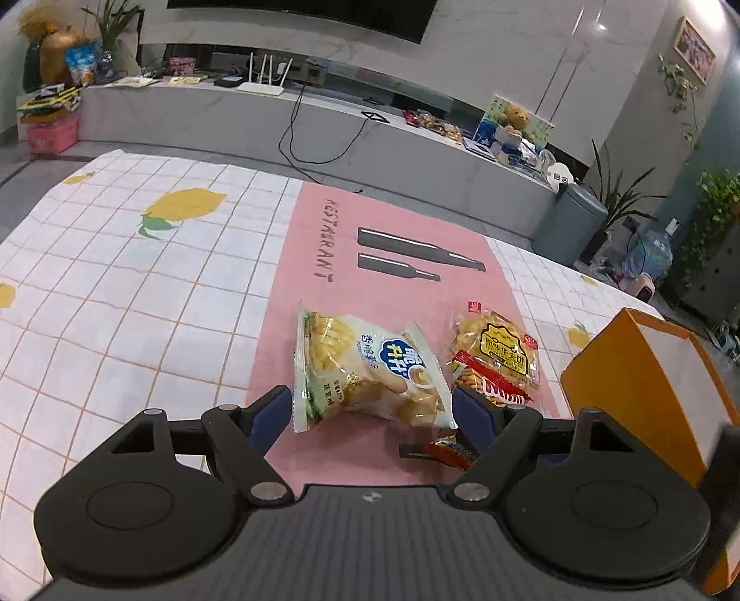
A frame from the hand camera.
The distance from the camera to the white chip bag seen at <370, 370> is 21.9 centimetres.
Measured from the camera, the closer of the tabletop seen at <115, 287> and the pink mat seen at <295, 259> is the tabletop.
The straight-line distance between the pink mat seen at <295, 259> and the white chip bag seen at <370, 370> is 17.2 centimetres.
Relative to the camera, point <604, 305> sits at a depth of 51.0 centimetres.
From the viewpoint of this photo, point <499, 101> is 135.8 centimetres away.
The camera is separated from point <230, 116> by 117.8 centimetres.
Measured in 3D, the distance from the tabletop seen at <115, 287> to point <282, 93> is 130.7 centimetres.
